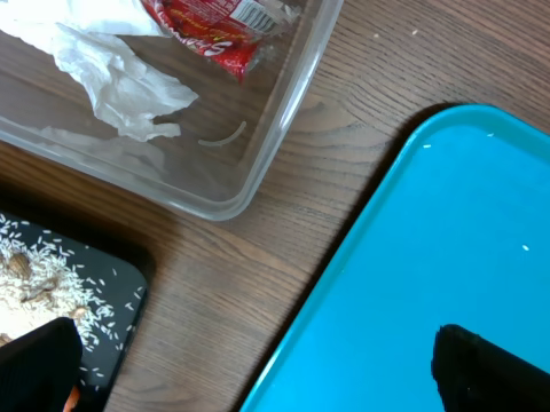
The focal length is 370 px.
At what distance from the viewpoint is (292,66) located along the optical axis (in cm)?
26.3

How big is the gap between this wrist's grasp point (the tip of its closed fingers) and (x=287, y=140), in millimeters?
202

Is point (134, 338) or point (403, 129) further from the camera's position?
point (134, 338)

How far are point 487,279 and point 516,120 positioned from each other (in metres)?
0.126

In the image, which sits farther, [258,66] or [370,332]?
[370,332]

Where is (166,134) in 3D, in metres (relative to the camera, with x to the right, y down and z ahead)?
(-0.075, -0.049, 0.255)

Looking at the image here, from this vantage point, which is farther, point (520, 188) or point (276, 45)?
point (520, 188)

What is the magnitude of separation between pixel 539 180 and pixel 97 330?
0.376 metres

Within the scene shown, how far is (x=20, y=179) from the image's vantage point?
0.285 meters

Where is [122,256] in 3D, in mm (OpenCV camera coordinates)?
(-126, 42, 302)

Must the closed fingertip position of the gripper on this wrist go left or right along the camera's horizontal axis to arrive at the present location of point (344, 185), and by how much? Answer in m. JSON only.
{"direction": "right", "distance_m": 0.058}

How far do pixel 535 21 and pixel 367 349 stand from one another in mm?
275

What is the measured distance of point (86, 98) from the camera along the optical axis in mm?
269

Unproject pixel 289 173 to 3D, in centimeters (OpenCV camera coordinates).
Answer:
(1.1, -2.5, 28.5)

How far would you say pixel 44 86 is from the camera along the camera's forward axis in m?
0.266

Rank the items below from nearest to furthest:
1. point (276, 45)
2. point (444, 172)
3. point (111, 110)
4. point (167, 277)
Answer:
point (111, 110), point (276, 45), point (444, 172), point (167, 277)

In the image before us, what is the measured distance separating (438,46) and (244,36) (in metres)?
0.139

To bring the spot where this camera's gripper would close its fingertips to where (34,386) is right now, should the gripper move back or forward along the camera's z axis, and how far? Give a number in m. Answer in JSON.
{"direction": "back", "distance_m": 0.020}

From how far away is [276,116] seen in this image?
6.98 inches

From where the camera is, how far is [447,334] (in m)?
0.092

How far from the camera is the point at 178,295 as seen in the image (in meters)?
0.313

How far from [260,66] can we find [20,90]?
180 mm

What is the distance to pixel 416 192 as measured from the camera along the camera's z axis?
287mm

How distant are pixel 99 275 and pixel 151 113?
14.5cm

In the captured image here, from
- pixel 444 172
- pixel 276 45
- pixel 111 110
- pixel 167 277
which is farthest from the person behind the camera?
pixel 167 277

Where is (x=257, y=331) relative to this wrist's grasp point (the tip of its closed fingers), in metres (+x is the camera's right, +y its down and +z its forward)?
(-0.010, 0.075, 0.227)

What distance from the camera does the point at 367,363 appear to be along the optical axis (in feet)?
1.073
